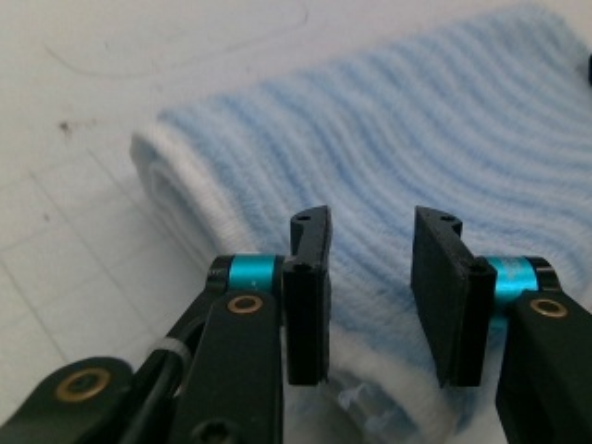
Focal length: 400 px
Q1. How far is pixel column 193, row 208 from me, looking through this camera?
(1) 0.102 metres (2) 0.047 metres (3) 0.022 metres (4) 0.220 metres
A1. 1

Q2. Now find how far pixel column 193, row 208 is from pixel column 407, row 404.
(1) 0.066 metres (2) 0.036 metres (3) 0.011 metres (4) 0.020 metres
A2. 1

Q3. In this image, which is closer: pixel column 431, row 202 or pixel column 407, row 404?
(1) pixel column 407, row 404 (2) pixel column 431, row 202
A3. 1

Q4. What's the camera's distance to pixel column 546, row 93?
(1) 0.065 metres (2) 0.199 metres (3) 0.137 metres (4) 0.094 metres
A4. 2

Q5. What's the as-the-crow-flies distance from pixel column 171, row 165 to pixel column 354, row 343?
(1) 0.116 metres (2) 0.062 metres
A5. 2

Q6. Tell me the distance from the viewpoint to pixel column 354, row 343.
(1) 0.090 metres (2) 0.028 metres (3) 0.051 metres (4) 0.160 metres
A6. 1

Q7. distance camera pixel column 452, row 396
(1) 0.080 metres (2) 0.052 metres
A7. 1

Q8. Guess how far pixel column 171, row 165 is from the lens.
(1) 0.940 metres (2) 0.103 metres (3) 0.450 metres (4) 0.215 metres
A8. 2

